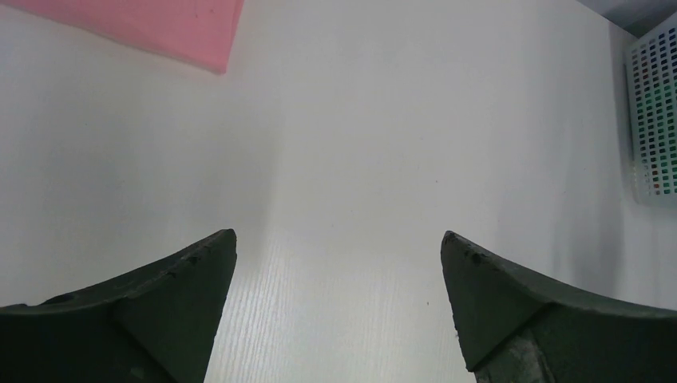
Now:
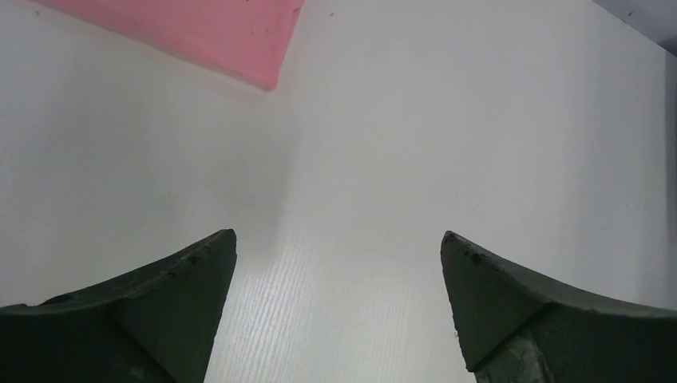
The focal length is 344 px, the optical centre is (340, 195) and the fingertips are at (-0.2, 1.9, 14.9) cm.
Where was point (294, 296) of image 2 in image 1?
[281, 296]
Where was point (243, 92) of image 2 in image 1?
[192, 76]
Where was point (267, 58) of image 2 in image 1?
[213, 40]
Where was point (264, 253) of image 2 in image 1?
[250, 254]
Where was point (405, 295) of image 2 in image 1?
[389, 289]
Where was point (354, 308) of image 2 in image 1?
[340, 304]
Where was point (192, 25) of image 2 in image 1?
[131, 8]
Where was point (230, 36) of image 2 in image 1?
[172, 18]
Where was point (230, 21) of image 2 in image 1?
[171, 3]
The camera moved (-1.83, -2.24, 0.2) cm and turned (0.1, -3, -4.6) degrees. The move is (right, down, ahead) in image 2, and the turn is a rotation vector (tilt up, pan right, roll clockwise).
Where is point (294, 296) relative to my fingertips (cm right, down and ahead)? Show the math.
Same point in image 1: (281, 296)
Lens distortion: small
With the camera's turn undone = (281, 296) rotated by (-0.1, 3, 4.6) degrees = (292, 292)
Disparity in y = 292 − 296 = -4 px, too small to triangulate
Depth ≈ 31.1 cm
Right of the camera = (x − centre x) × depth / focal length = (294 − 340) × 31.1 / 344 = -4.2 cm
Down from the camera = (y − centre y) × depth / focal length = (296 − 195) × 31.1 / 344 = 9.1 cm
Offset = (right, down, depth) − fingertips = (-4.2, 9.1, 31.1) − (-0.2, 1.9, 14.9) = (-4.0, 7.2, 16.2) cm
Is that point where the fingertips would close? no
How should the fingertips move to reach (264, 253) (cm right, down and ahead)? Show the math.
Same point in image 1: (250, 254)
Lens distortion: small
With the camera's turn undone = (250, 254) rotated by (-0.1, 3, 4.6) degrees = (265, 247)
Disparity in y = 247 − 253 = -6 px, too small to triangulate
Depth ≈ 30.4 cm
Right of the camera = (x − centre x) × depth / focal length = (264 − 340) × 30.4 / 344 = -6.7 cm
Down from the camera = (y − centre y) × depth / focal length = (253 − 195) × 30.4 / 344 = 5.1 cm
Offset = (right, down, depth) − fingertips = (-6.7, 5.1, 30.4) − (-0.2, 1.9, 14.9) = (-6.5, 3.2, 15.5) cm
Is that point where the fingertips would close? no
